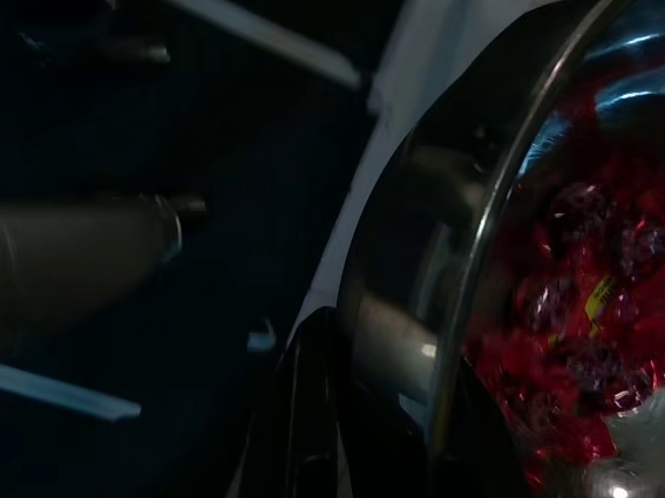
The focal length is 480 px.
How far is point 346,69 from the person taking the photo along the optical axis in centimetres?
76.5

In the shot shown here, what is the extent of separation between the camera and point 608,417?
196mm

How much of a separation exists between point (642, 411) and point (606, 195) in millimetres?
97

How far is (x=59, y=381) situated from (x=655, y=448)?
0.812m

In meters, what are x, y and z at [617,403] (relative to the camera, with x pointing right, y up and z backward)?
(0.115, -0.062, -0.195)

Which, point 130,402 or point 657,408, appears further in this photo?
point 130,402

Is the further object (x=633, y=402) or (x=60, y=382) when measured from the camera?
(x=60, y=382)

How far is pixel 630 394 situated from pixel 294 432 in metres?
0.181

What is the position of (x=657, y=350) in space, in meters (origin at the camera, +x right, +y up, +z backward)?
(0.128, -0.040, -0.191)

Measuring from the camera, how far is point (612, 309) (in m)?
0.187

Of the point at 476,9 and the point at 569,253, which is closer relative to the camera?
the point at 569,253

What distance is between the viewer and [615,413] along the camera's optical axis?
0.644ft

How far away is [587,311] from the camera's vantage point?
18.7 cm

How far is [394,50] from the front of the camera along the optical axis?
77.0 cm

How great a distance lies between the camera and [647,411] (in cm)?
19.8

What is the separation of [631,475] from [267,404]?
19.1 centimetres

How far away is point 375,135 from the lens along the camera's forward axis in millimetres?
785

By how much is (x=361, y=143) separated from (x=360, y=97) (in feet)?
0.243

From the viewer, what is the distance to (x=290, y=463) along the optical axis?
6.5cm

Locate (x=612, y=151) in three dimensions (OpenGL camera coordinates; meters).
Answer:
(0.092, 0.032, -0.157)
